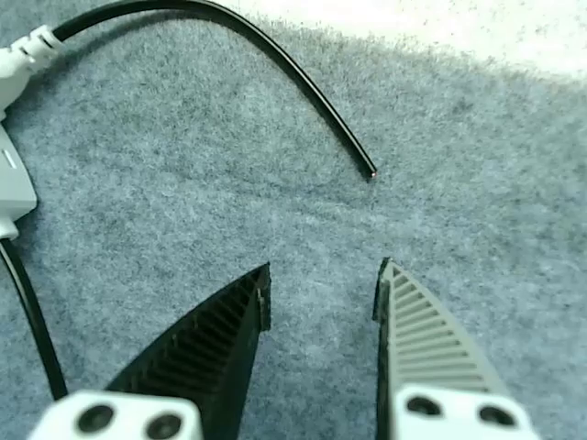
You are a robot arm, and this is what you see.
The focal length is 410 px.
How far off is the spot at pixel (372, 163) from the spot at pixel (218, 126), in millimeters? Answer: 52 millimeters
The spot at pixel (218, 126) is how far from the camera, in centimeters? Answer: 13.7 centimeters
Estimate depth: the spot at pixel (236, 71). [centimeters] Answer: 13.5 centimeters
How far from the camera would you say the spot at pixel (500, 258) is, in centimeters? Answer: 12.9 centimeters
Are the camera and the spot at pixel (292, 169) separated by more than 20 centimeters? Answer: no
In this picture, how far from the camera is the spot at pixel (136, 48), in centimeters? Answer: 13.9 centimeters
